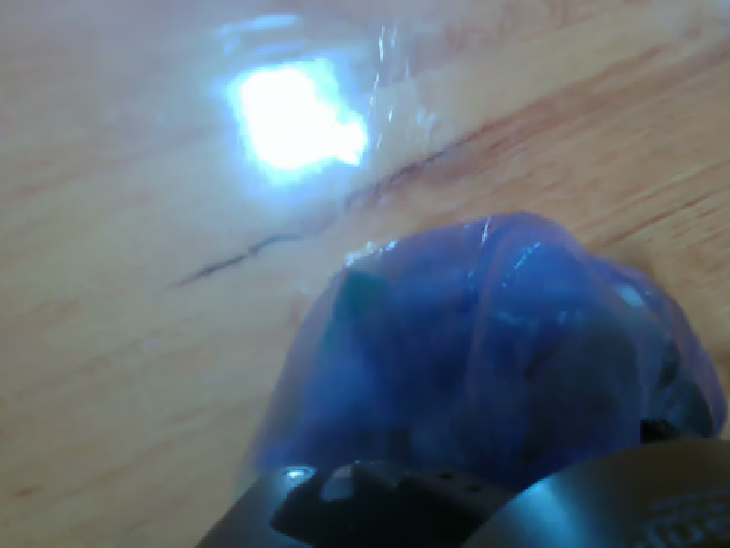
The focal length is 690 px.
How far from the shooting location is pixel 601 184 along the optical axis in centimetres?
32.2

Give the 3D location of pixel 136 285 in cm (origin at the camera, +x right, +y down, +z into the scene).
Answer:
(-10.3, 0.5, 31.7)

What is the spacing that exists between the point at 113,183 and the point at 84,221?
0.02 meters

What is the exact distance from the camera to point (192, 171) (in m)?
0.31

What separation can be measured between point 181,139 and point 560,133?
173 millimetres

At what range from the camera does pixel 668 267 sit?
326mm

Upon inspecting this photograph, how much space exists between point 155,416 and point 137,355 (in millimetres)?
29

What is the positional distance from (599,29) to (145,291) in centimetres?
24.1

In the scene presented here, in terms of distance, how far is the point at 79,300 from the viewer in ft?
1.04

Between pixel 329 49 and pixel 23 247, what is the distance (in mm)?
161

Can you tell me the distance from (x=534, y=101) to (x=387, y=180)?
3.08 inches

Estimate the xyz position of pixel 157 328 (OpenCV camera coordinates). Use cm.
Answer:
(-9.4, 2.5, 31.9)

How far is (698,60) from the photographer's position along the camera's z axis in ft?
1.04

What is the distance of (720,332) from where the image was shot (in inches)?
12.99

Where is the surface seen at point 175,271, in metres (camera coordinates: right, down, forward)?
(-0.085, -0.001, 0.317)

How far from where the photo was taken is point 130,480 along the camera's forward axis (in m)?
0.32

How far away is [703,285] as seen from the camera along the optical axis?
0.33 metres

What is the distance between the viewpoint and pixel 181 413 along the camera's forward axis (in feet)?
1.06
